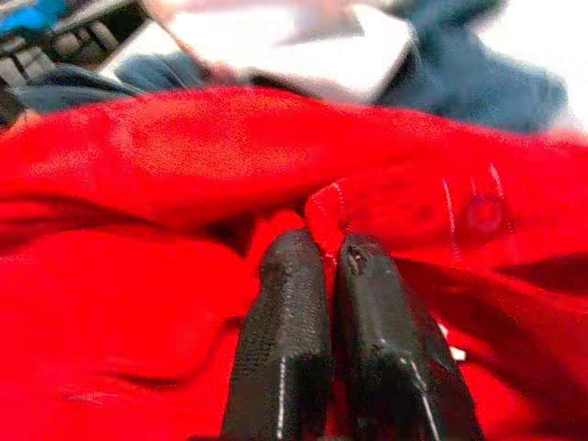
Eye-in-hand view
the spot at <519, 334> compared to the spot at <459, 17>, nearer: spot at <519, 334>
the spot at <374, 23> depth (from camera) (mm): 182
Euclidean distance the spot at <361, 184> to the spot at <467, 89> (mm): 109
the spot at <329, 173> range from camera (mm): 106
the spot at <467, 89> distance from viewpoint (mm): 176
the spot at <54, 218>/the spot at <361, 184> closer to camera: spot at <361, 184>
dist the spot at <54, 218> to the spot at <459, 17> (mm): 268
